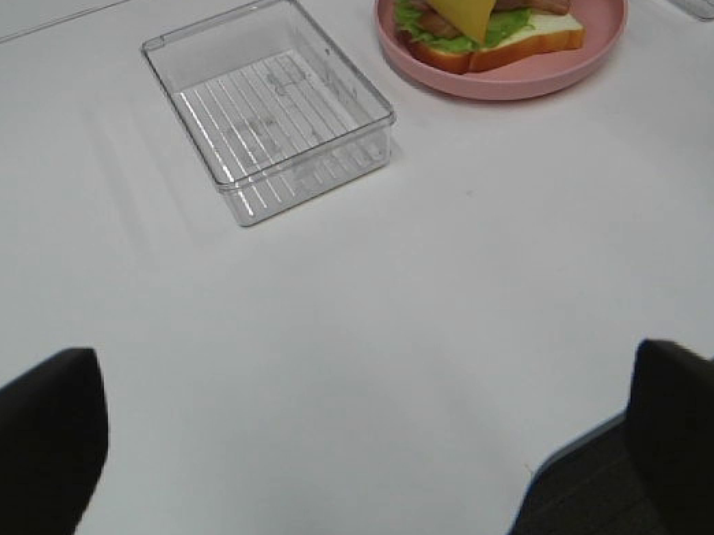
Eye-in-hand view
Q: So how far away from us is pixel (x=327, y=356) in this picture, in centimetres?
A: 40.6 centimetres
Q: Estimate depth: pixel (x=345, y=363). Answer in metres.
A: 0.402 metres
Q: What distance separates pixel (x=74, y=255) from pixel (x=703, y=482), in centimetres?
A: 44.5 centimetres
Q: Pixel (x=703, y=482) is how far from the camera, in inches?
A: 4.0 inches
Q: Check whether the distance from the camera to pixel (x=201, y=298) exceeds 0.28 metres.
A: yes
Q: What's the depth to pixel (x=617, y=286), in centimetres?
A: 41.7 centimetres
